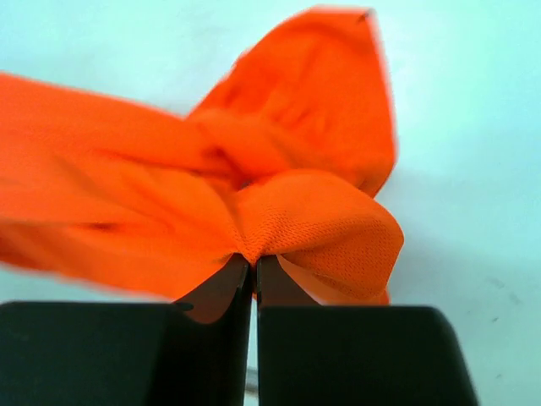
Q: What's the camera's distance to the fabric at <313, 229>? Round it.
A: 13 centimeters
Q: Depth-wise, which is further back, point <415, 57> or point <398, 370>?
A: point <415, 57>
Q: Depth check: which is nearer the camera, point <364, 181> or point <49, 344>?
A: point <49, 344>
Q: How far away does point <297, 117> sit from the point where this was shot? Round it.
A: 30 centimeters
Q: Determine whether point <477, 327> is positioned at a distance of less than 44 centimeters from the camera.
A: yes
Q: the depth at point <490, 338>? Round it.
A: 31 centimeters
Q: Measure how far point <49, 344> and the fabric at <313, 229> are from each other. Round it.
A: 11 centimeters
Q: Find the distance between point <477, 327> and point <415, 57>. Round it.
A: 26 centimeters
